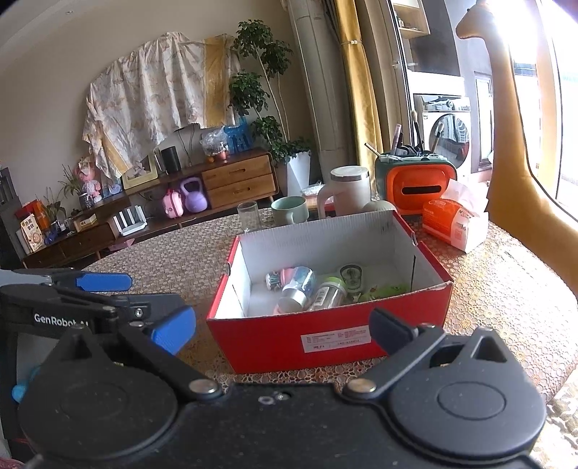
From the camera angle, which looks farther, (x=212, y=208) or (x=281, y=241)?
(x=212, y=208)

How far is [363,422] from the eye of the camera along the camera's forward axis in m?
0.045

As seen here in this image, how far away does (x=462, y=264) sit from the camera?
0.419 meters

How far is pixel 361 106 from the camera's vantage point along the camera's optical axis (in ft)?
5.105

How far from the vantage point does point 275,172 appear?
1920mm

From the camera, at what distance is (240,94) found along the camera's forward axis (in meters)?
1.693

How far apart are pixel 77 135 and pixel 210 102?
1.204 m

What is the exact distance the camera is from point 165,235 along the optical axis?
0.826 metres

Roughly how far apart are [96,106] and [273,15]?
1549mm

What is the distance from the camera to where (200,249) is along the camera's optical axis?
2.243 feet

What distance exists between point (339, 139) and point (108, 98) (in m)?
1.846

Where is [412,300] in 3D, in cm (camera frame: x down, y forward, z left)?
(5.6, 25.4, -13.3)

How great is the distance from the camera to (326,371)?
309mm

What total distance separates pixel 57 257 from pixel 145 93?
5.254ft

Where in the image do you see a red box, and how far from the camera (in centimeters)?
[325, 336], 27.9 centimeters

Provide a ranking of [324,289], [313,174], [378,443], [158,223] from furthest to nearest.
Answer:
[313,174]
[158,223]
[324,289]
[378,443]

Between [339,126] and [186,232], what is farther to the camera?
[339,126]

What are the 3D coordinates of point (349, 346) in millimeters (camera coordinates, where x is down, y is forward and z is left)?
(115, 290, -74)
